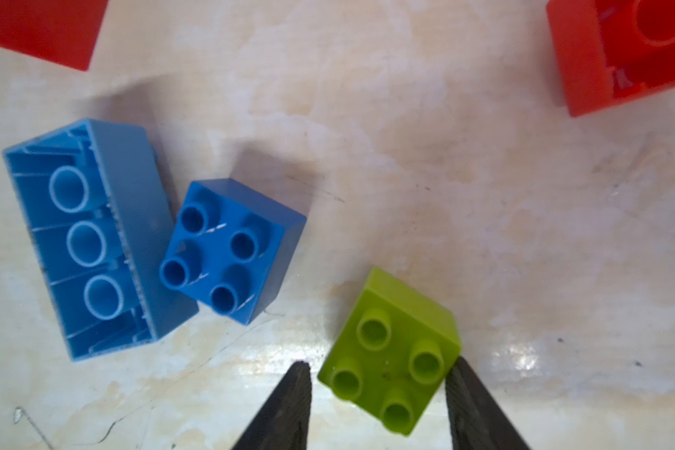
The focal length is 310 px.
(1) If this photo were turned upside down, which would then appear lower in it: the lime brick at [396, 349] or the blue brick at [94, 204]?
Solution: the blue brick
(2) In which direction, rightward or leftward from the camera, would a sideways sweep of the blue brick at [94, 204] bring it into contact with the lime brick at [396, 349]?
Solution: rightward
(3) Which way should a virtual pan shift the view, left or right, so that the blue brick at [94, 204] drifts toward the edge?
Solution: right
